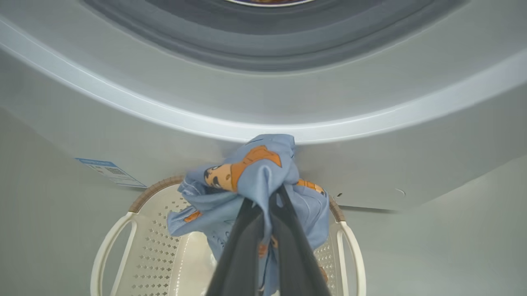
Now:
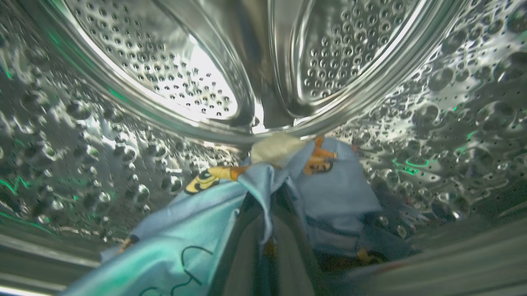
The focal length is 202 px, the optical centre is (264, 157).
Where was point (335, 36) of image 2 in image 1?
out of view
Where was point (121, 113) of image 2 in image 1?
out of view
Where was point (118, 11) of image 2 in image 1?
out of view
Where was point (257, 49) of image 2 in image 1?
out of view
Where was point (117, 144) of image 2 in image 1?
out of view
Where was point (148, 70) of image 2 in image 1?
out of view
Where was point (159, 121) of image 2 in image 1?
out of view
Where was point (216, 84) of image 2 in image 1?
out of view
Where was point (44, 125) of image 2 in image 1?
out of view
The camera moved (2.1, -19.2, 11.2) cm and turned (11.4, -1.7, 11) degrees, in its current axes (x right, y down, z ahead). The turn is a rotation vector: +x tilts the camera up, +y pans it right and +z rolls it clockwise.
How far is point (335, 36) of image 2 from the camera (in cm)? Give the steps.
Same point in image 1: out of view, so can't triangulate
Estimated depth ≈ 27.4 cm
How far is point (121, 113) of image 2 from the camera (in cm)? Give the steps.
Same point in image 1: out of view, so can't triangulate
Estimated depth ≈ 30.1 cm
